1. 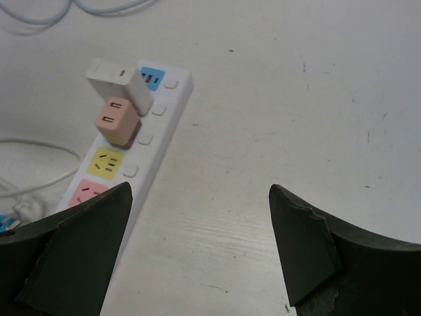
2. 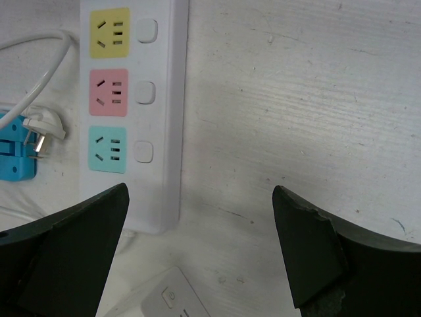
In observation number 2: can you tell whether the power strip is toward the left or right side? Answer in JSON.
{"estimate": "left"}

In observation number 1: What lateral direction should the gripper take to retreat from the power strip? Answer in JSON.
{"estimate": "right"}

